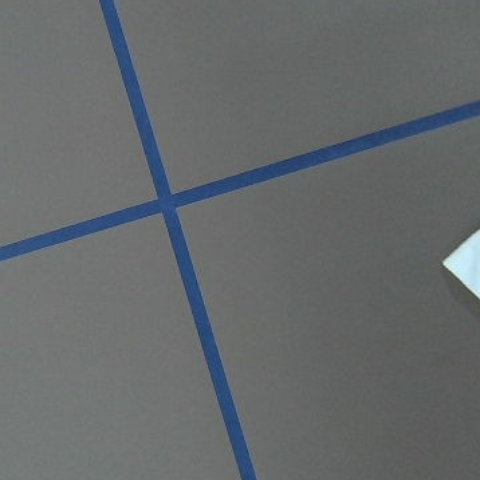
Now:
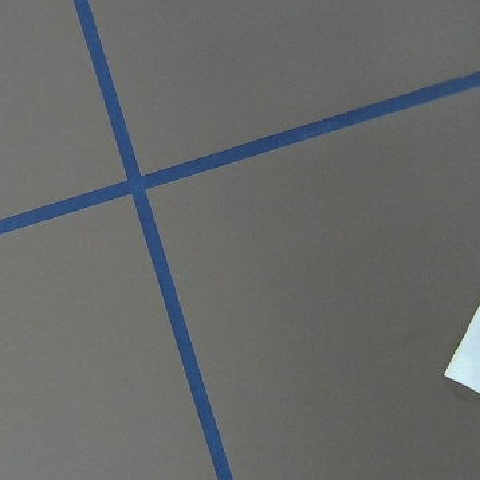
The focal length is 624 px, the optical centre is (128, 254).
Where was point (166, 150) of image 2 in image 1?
[197, 169]
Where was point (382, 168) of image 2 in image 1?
[413, 187]
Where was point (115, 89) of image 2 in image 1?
[146, 108]
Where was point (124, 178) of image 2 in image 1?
[154, 197]
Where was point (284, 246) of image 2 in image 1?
[314, 264]
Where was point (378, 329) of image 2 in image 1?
[409, 348]
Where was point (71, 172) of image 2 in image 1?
[102, 190]
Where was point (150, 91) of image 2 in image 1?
[181, 111]
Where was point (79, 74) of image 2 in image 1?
[111, 94]
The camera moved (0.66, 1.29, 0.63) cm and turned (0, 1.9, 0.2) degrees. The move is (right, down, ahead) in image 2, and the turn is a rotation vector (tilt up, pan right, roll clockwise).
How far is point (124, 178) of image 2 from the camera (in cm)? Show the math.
In image 1: (154, 197)
Lens distortion: small
With the camera's turn undone = (154, 197) rotated by (0, -1.9, -0.2) degrees = (133, 197)
Shift in y = 197 − 178 = 19 px
Pixels from centre = 197 − 254 = -57 px
Depth = (focal length × move down − pixels from centre × move ahead) / shift = (624 × 1.29 − (-57) × 0.63) / 19 = (804.96 − (-35.91)) / 19 = 840.87 / 19 = 44.3 cm
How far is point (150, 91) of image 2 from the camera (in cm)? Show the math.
In image 1: (181, 111)
Lens distortion: small
With the camera's turn undone = (181, 111) rotated by (0, -1.9, -0.2) degrees = (160, 111)
Shift in y = 111 − 91 = 20 px
Pixels from centre = 111 − 254 = -143 px
Depth = (focal length × move down − pixels from centre × move ahead) / shift = (624 × 1.29 − (-143) × 0.63) / 20 = (804.96 − (-90.09)) / 20 = 895.05 / 20 = 44.8 cm
